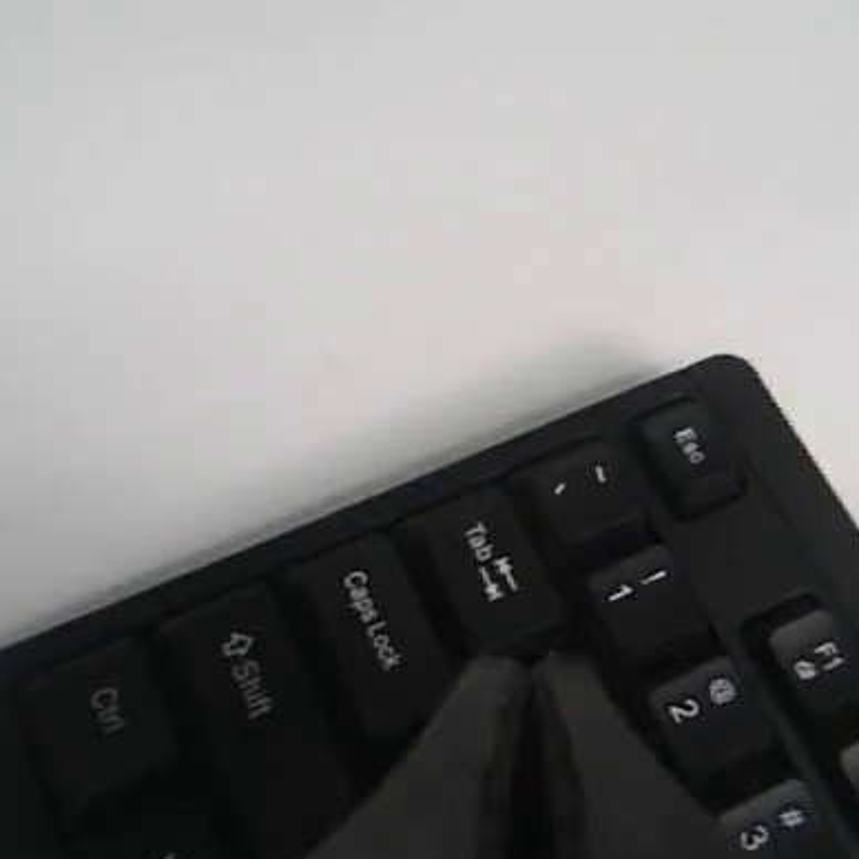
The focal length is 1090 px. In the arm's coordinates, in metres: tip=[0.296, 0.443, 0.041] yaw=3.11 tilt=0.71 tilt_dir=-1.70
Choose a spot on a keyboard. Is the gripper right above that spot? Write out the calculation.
Keyboard: pixel (140, 709)
Going straight down, the gripper lands at: (484, 817)
Gap right in the image: about -0.049 m
Gap up in the image: about 0.012 m
Image right, in the arm's axes = (cos(yaw), sin(yaw)) = (cos(3.11), sin(3.11)) = (-1.000, 0.032)
Image up, in the arm's axes = (-sin(yaw), cos(yaw)) = (-0.032, -1.000)
Move = gap right * image right + gap up * image up = -0.049 * (-1.000, 0.032) + 0.012 * (-0.032, -1.000) = (0.049, -0.014) m
New position = tip + move = (0.296, 0.443) + (0.049, -0.014) = (0.345, 0.429) m
Length of the move = sqrt(0.049^2 + (-0.014)^2) = 0.051 m
Lined up (within 0.02 m)? 0.051 >= 0.02, so no
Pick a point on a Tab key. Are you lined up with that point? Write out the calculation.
Tab key: pixel (494, 572)
Going straight down, the gripper lands at: (484, 817)
Gap right in the image: about 0.000 m
Gap up in the image: about 0.034 m
Image right, in the arm's axes = (cos(yaw), sin(yaw)) = (cos(3.11), sin(3.11)) = (-1.000, 0.032)
Image up, in the arm's axes = (-sin(yaw), cos(yaw)) = (-0.032, -1.000)
Move = gap right * image right + gap up * image up = 0.000 * (-1.000, 0.032) + 0.034 * (-0.032, -1.000) = (-0.001, -0.034) m
New position = tip + move = (0.296, 0.443) + (-0.001, -0.034) = (0.295, 0.409) m
Length of the move = sqrt((-0.001)^2 + (-0.034)^2) = 0.034 m
Lined up (within 0.02 m)? 0.034 >= 0.02, so no
